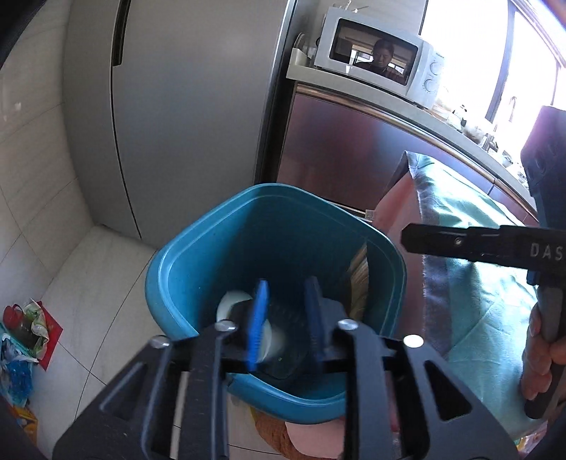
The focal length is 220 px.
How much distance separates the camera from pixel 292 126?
0.517 metres

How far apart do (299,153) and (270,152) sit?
0.081 meters

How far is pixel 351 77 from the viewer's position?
21.42 inches

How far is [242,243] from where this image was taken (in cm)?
23.4

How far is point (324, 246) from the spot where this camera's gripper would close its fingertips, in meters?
0.102

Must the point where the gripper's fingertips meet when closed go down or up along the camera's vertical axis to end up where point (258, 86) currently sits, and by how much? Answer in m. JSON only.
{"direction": "up", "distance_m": 0.325}

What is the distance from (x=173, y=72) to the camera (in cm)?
35.4

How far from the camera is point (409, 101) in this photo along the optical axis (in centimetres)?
54.8

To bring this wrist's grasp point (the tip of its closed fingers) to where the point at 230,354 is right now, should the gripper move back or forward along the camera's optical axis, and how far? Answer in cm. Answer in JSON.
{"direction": "back", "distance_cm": 6.9}

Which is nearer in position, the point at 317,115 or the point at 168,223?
the point at 317,115

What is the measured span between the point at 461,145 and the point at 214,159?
2.236 feet

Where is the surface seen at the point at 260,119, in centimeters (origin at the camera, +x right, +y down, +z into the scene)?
(-5.4, -23.6, 42.7)

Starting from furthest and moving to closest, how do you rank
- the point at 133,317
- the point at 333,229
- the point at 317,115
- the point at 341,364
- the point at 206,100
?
the point at 133,317
the point at 317,115
the point at 206,100
the point at 333,229
the point at 341,364

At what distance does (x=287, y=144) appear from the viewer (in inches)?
21.80

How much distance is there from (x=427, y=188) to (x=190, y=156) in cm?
52.1

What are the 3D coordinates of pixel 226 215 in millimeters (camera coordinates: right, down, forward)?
(-53, -12, 192)

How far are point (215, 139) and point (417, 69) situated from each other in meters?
0.654

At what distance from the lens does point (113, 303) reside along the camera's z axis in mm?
634

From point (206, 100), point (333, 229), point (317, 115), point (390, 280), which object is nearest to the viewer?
point (390, 280)

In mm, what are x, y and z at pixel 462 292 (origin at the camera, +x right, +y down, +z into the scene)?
(128, 46, 115)

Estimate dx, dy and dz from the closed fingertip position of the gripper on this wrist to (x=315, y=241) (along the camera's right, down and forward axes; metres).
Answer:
(0.030, -0.021, 0.095)

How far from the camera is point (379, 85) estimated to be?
539 mm

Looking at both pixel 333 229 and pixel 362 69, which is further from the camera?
pixel 362 69

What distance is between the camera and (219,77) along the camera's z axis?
1.198 feet

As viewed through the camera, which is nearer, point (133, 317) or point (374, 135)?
point (374, 135)

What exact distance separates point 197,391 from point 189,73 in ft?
1.754

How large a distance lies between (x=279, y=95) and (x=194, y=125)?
219 mm
